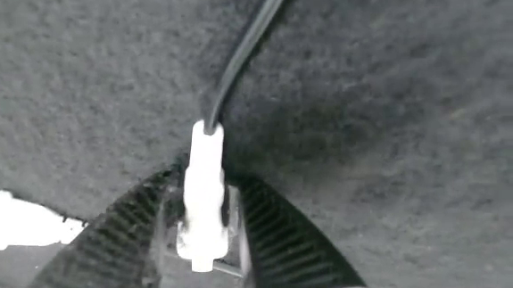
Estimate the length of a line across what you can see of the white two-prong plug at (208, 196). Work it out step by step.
True size ≈ 1.2 cm
Edges: (183, 196), (224, 196)
Size in pixels = 224 - 183 = 41 px
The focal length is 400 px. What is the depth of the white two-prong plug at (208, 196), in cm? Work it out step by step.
Distance = focal length * true size / size in pixels = 400 * 1.2 / 41 = 11.7 cm
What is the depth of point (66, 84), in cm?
10.6
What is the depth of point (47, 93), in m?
0.110
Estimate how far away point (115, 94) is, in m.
0.106
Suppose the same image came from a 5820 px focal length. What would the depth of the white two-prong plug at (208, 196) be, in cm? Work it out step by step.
Distance = focal length * true size / size in pixels = 5820 * 1.2 / 41 = 170.3 cm
